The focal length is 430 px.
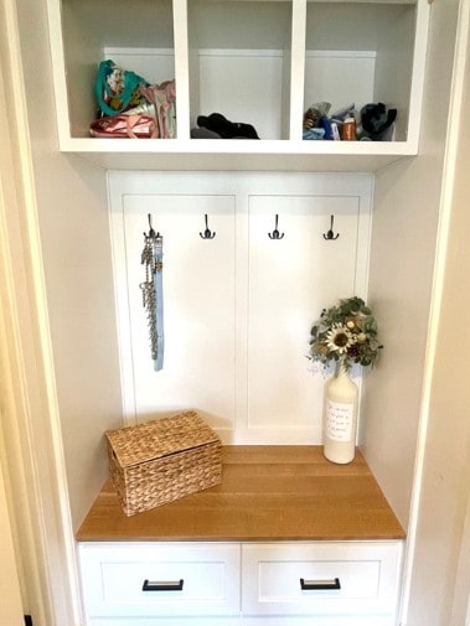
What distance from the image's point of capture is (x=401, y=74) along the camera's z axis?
138 cm

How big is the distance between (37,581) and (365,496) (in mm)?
1141

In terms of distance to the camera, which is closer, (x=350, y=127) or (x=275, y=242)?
(x=350, y=127)

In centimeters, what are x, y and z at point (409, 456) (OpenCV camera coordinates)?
(57, 47, 136)

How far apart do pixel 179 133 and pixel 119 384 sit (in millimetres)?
1113

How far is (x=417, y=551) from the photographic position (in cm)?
136

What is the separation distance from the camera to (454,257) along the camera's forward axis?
1.13 m

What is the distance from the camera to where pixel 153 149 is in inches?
52.7

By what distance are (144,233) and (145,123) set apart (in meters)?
0.49

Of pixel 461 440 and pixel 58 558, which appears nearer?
pixel 461 440

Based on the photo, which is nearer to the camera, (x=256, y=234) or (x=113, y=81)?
(x=113, y=81)

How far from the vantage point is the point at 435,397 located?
4.02 ft

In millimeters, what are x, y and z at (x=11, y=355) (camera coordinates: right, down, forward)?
(-589, 113, 1149)

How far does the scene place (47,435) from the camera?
1298mm

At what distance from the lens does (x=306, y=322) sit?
6.16 ft

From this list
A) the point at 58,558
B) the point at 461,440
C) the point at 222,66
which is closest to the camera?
the point at 461,440

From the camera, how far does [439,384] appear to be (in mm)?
1203

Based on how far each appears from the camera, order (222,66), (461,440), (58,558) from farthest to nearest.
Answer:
(222,66) → (58,558) → (461,440)

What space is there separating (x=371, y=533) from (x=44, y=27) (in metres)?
1.88

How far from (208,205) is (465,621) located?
1.58 metres

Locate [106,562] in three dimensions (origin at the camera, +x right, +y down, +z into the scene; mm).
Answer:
(-449, 874, 1496)

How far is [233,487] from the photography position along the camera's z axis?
169 cm

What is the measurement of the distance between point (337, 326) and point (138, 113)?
3.45 feet
